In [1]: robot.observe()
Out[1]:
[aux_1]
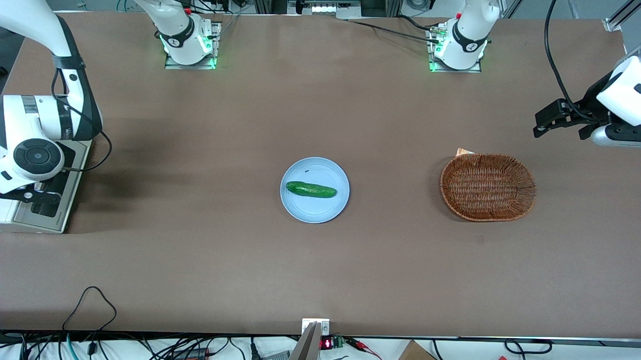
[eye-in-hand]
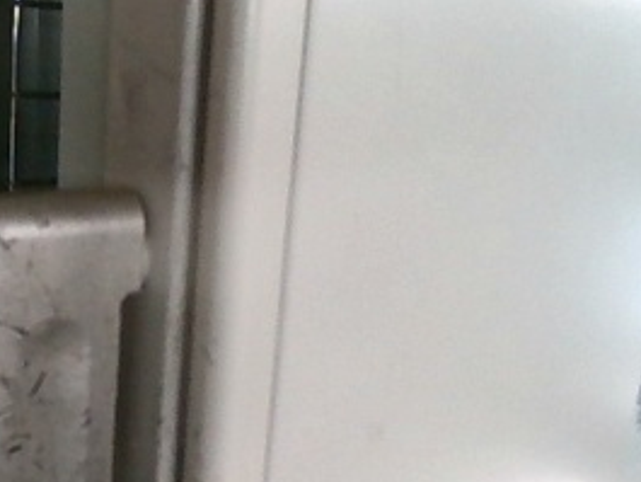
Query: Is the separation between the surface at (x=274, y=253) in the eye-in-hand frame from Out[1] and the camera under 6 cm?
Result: no
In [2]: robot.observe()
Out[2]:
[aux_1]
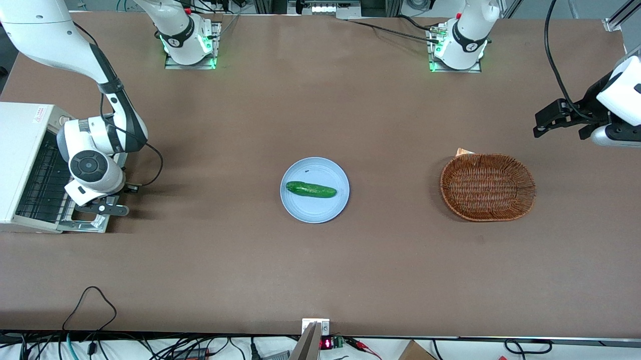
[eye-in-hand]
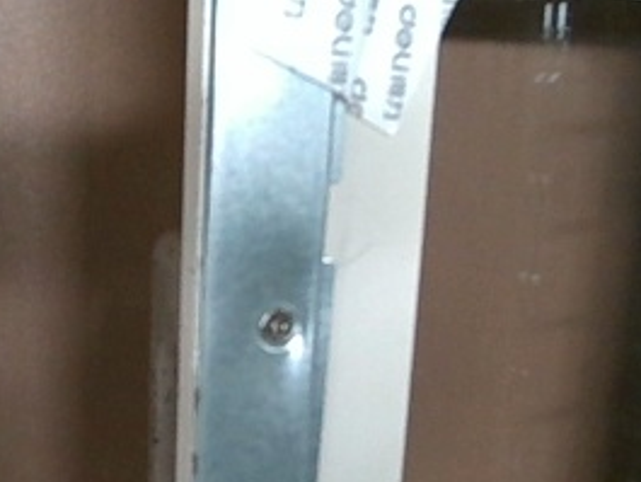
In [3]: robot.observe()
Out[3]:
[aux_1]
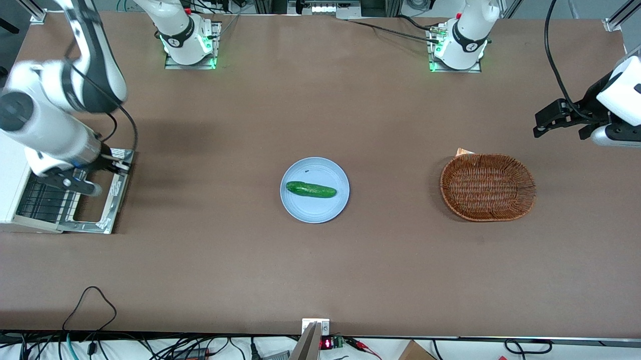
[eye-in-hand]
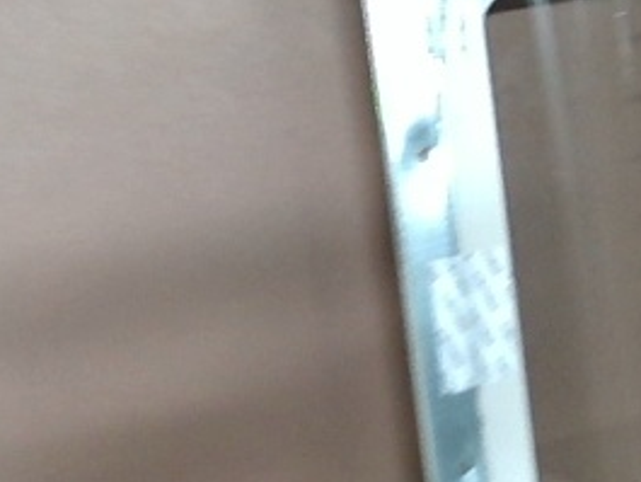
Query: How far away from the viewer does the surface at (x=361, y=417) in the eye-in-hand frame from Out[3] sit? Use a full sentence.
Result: Seen from the camera, the surface at (x=361, y=417) in the eye-in-hand frame from Out[3] lies at a depth of 39.0 cm.
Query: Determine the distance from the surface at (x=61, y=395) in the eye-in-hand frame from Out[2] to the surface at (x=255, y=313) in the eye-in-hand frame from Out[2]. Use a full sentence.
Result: The real-world distance between the surface at (x=61, y=395) in the eye-in-hand frame from Out[2] and the surface at (x=255, y=313) in the eye-in-hand frame from Out[2] is approximately 7.0 cm.
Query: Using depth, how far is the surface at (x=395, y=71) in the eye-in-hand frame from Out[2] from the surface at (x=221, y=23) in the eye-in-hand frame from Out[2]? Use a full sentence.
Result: From the surface at (x=395, y=71) in the eye-in-hand frame from Out[2] to the surface at (x=221, y=23) in the eye-in-hand frame from Out[2] it is 2.7 cm.
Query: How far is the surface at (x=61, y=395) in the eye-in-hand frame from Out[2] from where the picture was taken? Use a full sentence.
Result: From the lens, the surface at (x=61, y=395) in the eye-in-hand frame from Out[2] is about 17.8 cm away.
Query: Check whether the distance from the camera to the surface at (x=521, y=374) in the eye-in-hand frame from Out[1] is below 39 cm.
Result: yes
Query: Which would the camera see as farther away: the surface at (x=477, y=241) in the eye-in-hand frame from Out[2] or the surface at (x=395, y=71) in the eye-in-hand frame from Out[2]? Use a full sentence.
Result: Between the surface at (x=477, y=241) in the eye-in-hand frame from Out[2] and the surface at (x=395, y=71) in the eye-in-hand frame from Out[2], the object deeper in the scene is the surface at (x=477, y=241) in the eye-in-hand frame from Out[2].
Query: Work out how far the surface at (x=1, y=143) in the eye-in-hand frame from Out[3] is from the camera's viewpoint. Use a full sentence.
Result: The surface at (x=1, y=143) in the eye-in-hand frame from Out[3] appears at a camera distance of 34.7 cm.
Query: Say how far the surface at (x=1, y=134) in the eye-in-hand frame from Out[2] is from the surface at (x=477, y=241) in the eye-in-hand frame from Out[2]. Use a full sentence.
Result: A string stretched from the surface at (x=1, y=134) in the eye-in-hand frame from Out[2] to the surface at (x=477, y=241) in the eye-in-hand frame from Out[2] would measure 11.3 cm.
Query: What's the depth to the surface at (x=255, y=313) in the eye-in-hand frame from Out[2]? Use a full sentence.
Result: The surface at (x=255, y=313) in the eye-in-hand frame from Out[2] has a depth from the camera of 12.6 cm.
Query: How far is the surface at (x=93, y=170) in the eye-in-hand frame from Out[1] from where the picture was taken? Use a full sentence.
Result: By my estimate, the surface at (x=93, y=170) in the eye-in-hand frame from Out[1] is 15.1 cm from the camera.
